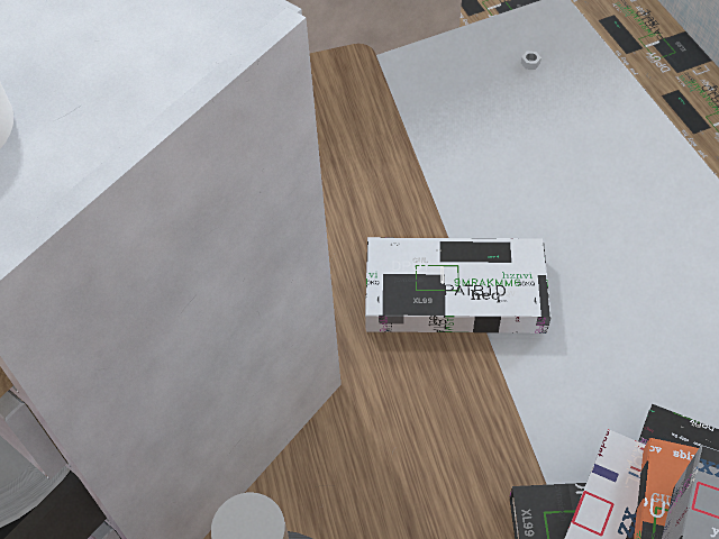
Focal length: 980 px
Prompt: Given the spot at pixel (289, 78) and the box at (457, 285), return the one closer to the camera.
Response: the spot at pixel (289, 78)

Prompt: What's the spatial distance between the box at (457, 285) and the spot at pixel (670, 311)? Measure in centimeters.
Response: 17.4 centimeters

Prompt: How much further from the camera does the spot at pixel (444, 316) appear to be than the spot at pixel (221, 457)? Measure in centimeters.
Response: 11.8 centimeters

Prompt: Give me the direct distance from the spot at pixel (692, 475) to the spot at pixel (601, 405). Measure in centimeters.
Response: 17.2 centimeters

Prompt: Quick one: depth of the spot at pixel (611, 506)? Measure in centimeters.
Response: 65.8 centimeters

